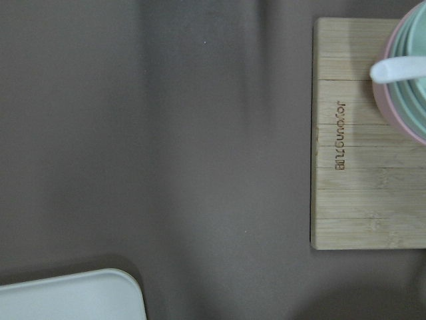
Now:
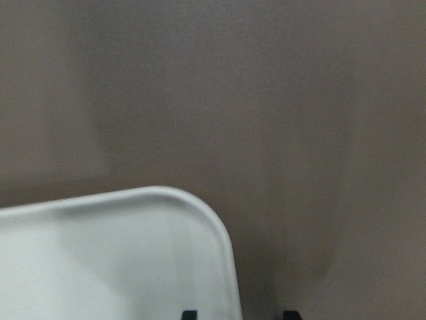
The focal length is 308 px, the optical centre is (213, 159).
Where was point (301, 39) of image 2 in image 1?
[173, 201]
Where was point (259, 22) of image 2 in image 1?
[155, 195]
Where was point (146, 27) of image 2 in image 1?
[107, 197]
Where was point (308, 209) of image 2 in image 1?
[181, 275]
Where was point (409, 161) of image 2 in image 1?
[225, 252]
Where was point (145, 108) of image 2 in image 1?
[107, 230]
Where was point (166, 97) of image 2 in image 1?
[116, 226]
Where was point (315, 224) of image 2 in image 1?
[185, 281]
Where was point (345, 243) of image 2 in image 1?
[200, 290]
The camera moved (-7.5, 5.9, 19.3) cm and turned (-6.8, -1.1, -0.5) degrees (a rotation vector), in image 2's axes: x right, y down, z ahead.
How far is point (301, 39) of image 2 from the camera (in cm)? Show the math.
In image 1: (173, 201)
Lens distortion: small
With the camera's turn undone = (173, 201) rotated by (6.8, 1.1, 0.5) degrees = (179, 164)
Disparity in y = 164 - 39 = 125 px
Pixels from centre = 164 - 159 = 5 px
Depth = (focal length · move down - pixels from centre · move ahead) / disparity = (308 · 5.9 - 5 · 19.3) / 125 = (1817.2 - 96.5) / 125 = 1720.7 / 125 = 13.8 cm
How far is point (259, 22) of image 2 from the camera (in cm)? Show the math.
In image 1: (155, 195)
Lens distortion: small
With the camera's turn undone = (155, 195) rotated by (6.8, 1.1, 0.5) degrees = (161, 158)
Disparity in y = 158 - 22 = 136 px
Pixels from centre = 158 - 159 = -1 px
Depth = (focal length · move down - pixels from centre · move ahead) / disparity = (308 · 5.9 - (-1) · 19.3) / 136 = (1817.2 - (-19.3)) / 136 = 1836.5 / 136 = 13.5 cm
